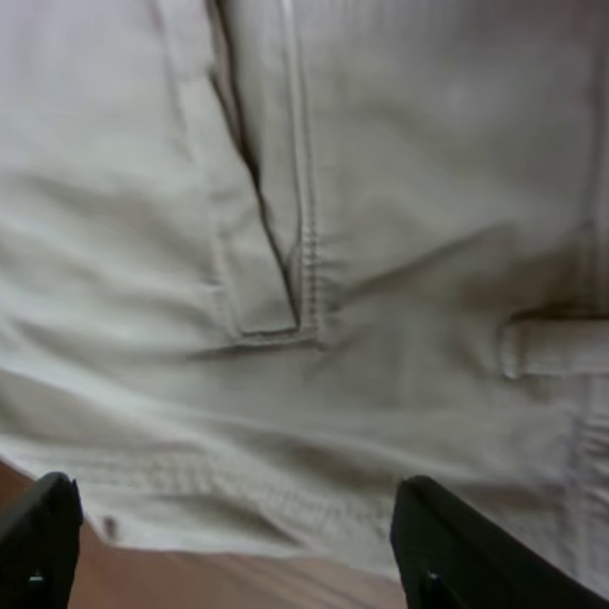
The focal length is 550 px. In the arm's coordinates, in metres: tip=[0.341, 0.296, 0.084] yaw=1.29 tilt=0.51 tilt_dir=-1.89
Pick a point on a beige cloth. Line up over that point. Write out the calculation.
Beige cloth: at (359, 237)
Spot straight below the gripper: (383, 310)
Gap right in the image: about -0.010 m
Gap up in the image: about 0.022 m
Image right, in the arm's axes = (cos(yaw), sin(yaw)) = (cos(1.29), sin(1.29)) = (0.277, 0.961)
Image up, in the arm's axes = (-sin(yaw), cos(yaw)) = (-0.961, 0.277)
Move = gap right * image right + gap up * image up = -0.010 * (0.277, 0.961) + 0.022 * (-0.961, 0.277) = (-0.024, -0.004) m
Target = tip + move = (0.341, 0.296) + (-0.024, -0.004) = (0.317, 0.292) m
Distance to move = sqrt((-0.024)^2 + (-0.004)^2) = 0.024 m
Lined up already (within 0.02 m)? 0.024 >= 0.02, so no
